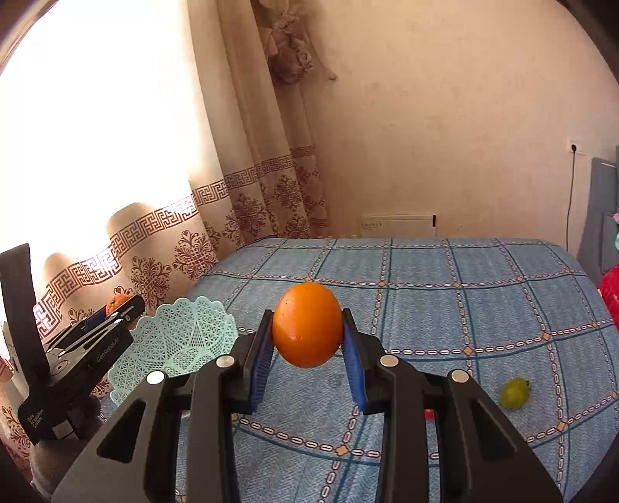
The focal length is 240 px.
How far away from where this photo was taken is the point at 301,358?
102 mm

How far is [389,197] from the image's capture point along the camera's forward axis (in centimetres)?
115.0

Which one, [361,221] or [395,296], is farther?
[361,221]

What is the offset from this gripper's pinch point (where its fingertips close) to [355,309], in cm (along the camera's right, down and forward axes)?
(6.9, 4.2, 20.9)

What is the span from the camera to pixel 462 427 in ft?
0.14

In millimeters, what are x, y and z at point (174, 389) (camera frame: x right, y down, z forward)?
(-46, 47, 64)

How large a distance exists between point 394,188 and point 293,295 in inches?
45.47

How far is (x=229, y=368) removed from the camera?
7.3cm

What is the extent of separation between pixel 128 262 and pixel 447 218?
4.335 ft

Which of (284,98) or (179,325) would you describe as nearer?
(179,325)

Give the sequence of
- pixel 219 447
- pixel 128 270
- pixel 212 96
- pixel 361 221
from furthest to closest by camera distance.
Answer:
pixel 361 221, pixel 212 96, pixel 128 270, pixel 219 447

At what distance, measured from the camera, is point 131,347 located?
28.0 centimetres

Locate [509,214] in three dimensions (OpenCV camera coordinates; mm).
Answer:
(1070, -219, 910)

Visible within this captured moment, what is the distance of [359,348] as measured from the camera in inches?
3.41

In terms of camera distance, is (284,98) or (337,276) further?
(284,98)

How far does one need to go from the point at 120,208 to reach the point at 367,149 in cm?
105.4

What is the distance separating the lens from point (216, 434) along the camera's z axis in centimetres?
4.6

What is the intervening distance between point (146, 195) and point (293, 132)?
0.82 m

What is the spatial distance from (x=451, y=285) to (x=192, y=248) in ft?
1.75

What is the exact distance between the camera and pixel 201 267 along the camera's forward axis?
53.6 centimetres

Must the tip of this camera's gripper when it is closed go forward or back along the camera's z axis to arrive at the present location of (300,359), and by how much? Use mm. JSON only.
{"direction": "back", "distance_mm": 26}

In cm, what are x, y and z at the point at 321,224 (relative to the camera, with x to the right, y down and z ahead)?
(8.1, -17.2, 130.6)

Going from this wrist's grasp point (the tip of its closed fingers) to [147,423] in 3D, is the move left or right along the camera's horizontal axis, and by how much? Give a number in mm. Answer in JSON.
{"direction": "left", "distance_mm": 46}

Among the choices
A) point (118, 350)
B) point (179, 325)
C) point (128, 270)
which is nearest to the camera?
point (118, 350)

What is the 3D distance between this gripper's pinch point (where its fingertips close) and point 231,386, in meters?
0.07

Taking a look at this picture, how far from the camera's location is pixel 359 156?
1.09 m
